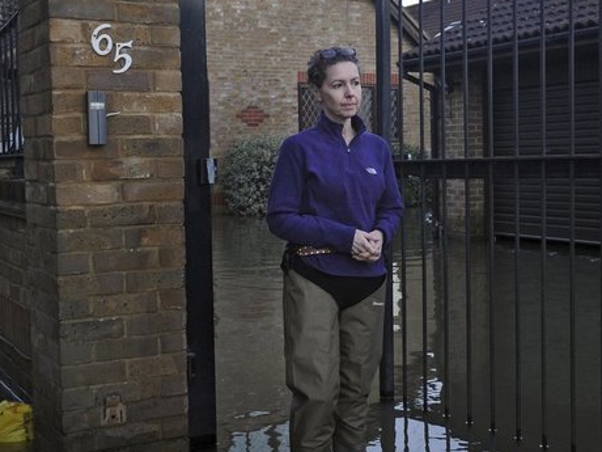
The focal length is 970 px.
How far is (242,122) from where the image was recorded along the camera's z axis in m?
20.7

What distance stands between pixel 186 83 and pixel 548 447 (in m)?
2.34

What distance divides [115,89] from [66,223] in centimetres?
61

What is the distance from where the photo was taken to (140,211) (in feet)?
14.0

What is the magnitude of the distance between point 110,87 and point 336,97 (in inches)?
38.7

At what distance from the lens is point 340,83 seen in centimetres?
393

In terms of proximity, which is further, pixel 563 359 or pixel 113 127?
pixel 563 359

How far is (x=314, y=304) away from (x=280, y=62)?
1762 cm

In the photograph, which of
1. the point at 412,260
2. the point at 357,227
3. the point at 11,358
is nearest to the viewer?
the point at 357,227

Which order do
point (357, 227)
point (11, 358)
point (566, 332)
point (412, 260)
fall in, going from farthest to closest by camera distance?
point (412, 260), point (566, 332), point (11, 358), point (357, 227)

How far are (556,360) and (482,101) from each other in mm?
7893

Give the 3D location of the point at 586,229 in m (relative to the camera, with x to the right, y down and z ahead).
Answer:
(3.57, 0.05, 11.96)

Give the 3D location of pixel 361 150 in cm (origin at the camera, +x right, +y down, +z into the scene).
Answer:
(26, -32, 407)

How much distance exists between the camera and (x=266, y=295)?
30.7 feet

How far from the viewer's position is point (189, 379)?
448 centimetres

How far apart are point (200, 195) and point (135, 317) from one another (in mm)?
637

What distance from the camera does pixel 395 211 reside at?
4240 millimetres

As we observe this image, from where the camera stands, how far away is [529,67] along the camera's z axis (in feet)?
41.1

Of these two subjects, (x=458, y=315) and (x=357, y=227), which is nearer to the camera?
(x=357, y=227)

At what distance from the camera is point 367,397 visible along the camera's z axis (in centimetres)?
424

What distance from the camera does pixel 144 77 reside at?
4.24m

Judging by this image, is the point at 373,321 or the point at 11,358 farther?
the point at 11,358

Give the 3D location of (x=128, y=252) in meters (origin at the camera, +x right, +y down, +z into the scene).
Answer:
(-0.74, 0.11, 4.24)
